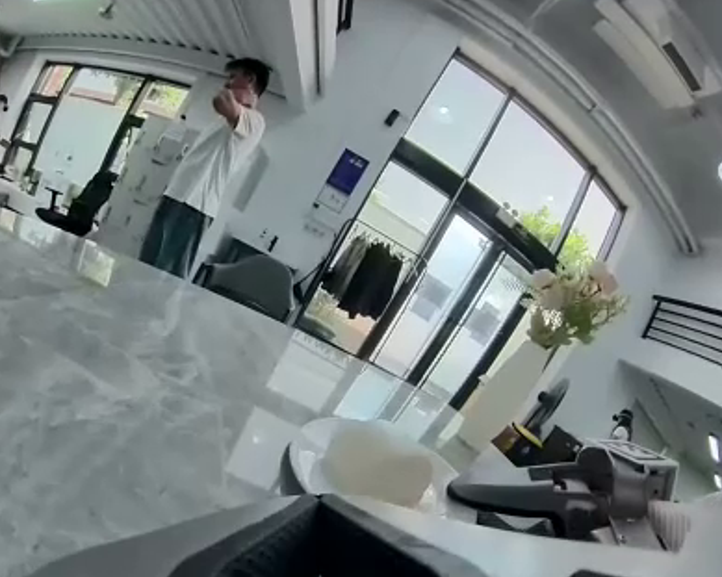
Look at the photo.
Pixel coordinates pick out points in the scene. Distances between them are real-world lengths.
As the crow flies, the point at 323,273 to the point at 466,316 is 2.04 m.
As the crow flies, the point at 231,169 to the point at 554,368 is 4.69 m.
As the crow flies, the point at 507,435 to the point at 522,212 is 2.94 m.
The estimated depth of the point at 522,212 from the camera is 3.80 m.
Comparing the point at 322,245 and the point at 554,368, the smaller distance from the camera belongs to the point at 322,245.
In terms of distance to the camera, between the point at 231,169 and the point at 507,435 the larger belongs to the point at 507,435.
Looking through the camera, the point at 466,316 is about 3.83 m away.
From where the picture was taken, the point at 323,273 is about 3.17 m away.
